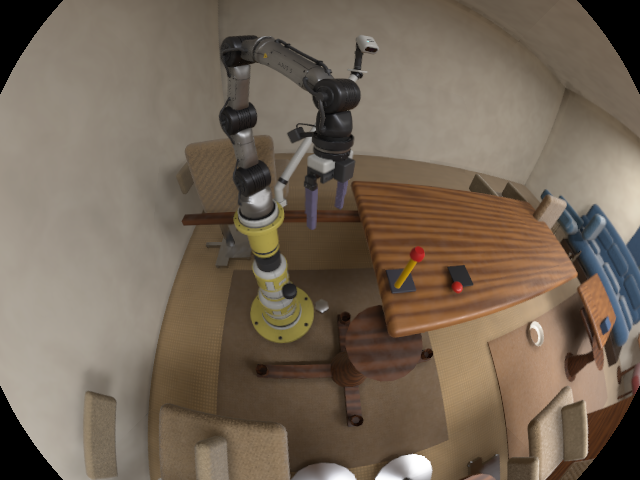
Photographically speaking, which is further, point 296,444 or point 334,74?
point 334,74

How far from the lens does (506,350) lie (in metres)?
1.081

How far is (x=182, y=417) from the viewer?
0.459 meters

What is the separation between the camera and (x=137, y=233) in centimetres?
100.0

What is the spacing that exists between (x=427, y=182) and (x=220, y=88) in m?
3.052

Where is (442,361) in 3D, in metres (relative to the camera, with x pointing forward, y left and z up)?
(1.117, -0.841, -0.834)

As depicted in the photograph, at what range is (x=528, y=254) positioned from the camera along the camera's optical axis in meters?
0.778

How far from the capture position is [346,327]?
1.247 metres

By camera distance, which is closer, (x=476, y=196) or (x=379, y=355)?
(x=379, y=355)

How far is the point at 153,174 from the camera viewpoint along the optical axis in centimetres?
112.6

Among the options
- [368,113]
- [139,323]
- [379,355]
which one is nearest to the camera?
[379,355]

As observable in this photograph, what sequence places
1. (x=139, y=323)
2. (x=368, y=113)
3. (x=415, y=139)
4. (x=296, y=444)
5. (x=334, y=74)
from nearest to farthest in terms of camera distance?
(x=296, y=444) → (x=139, y=323) → (x=334, y=74) → (x=368, y=113) → (x=415, y=139)

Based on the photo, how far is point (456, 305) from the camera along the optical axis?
1.976 ft

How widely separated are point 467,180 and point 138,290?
169.59 inches

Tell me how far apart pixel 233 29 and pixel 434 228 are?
2.978m

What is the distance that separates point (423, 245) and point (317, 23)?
8.878 feet

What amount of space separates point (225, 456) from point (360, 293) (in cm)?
128.5

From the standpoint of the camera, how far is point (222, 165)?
3.080ft

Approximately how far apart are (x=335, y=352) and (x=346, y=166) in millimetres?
1179

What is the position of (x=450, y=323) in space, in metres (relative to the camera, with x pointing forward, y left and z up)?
(0.569, -0.430, -0.275)

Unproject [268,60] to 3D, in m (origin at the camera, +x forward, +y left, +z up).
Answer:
(0.272, 0.091, 0.317)

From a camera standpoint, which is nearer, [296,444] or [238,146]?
[238,146]

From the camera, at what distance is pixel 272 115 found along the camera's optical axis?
246.2cm
